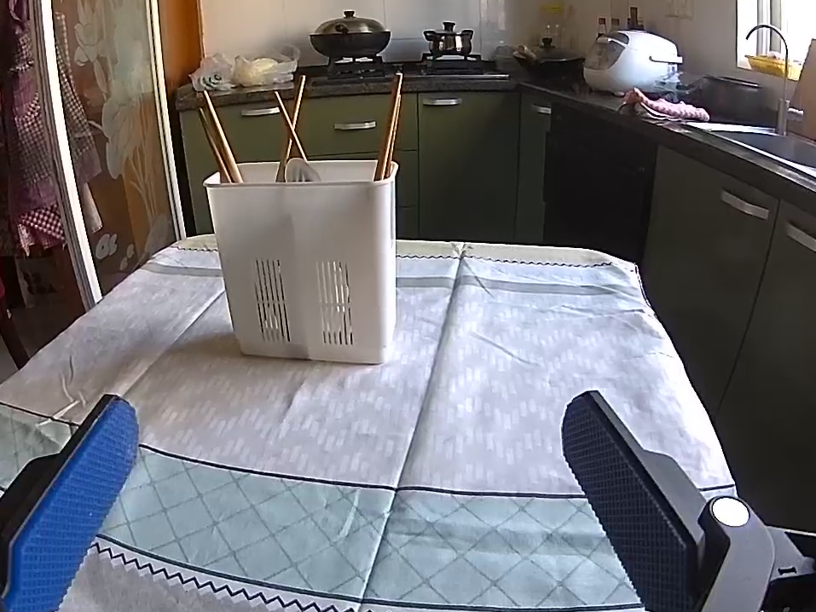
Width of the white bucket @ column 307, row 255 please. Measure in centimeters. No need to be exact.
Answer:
Approximately 14 centimeters
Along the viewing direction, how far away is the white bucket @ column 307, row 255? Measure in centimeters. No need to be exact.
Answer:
Approximately 39 centimeters
